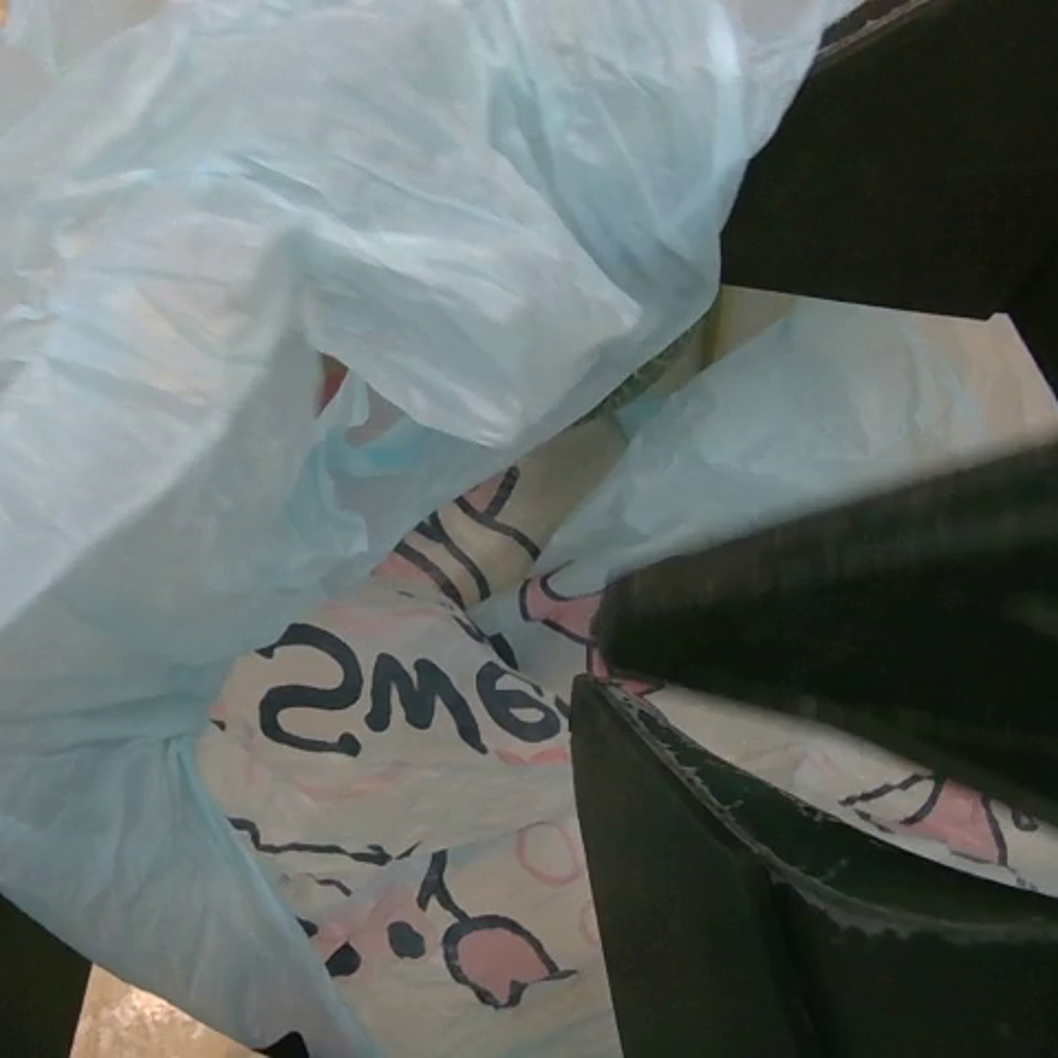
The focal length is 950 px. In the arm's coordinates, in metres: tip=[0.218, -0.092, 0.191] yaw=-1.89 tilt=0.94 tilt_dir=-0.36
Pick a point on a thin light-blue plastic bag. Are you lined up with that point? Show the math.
Thin light-blue plastic bag: pixel (397, 186)
Where the gripper would land if lowered vertically: (341, 657)
Error right in the image ~ 0.004 m
Error up in the image ~ 0.058 m
Image right, in the arm's axes = (cos(yaw), sin(yaw)) = (cos(-1.89), sin(-1.89)) = (-0.314, -0.949)
Image up, in the arm's axes = (-sin(yaw), cos(yaw)) = (0.949, -0.314)
Move = error right * image right + error up * image up = 0.004 * (-0.314, -0.949) + 0.058 * (0.949, -0.314) = (0.054, -0.022) m
Goal = tip + move = (0.218, -0.092) + (0.054, -0.022) = (0.272, -0.114) m
Distance to move = sqrt(0.054**2 + (-0.022)**2) = 0.058 m
Lined up (within 0.02 m)? 0.058 >= 0.02, so no
